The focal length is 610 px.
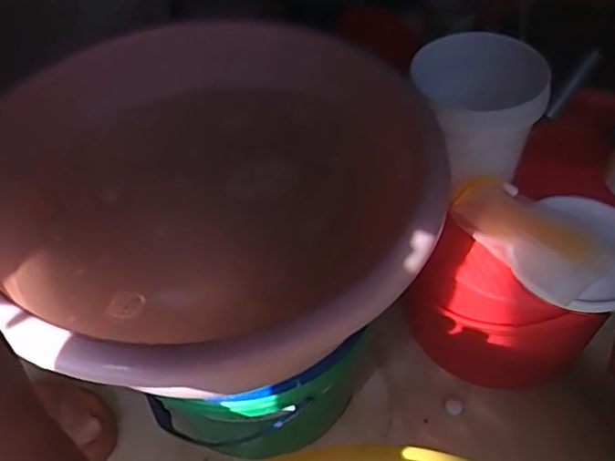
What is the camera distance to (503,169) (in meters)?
0.57

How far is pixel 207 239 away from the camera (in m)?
0.51

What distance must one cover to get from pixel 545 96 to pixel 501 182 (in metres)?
0.09

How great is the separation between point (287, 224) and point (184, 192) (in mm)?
100

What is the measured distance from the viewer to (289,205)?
1.641 feet

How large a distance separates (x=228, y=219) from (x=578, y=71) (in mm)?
383

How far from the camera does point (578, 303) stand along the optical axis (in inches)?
20.53

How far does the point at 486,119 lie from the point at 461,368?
12.77 inches

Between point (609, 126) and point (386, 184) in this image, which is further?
point (609, 126)

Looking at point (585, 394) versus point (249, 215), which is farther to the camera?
point (585, 394)

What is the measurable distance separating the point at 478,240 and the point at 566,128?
17.5cm

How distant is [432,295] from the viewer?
0.61 m

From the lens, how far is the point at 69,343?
34.7cm

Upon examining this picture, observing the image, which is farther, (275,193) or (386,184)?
(275,193)

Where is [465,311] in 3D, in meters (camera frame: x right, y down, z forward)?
(0.154, 0.079, 0.589)

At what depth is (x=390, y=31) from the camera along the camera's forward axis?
2.662 ft

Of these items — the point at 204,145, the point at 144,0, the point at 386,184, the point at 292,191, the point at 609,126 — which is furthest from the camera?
the point at 144,0

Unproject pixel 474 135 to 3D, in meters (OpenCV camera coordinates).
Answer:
(0.146, -0.083, 0.529)

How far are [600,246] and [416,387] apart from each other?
10.58 inches

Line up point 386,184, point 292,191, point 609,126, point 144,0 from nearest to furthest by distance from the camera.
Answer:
point 386,184
point 292,191
point 609,126
point 144,0

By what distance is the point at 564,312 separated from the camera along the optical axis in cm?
53.1

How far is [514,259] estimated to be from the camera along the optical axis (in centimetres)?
54.8

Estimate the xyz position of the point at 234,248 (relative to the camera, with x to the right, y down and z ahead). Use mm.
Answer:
(-61, 15, 505)
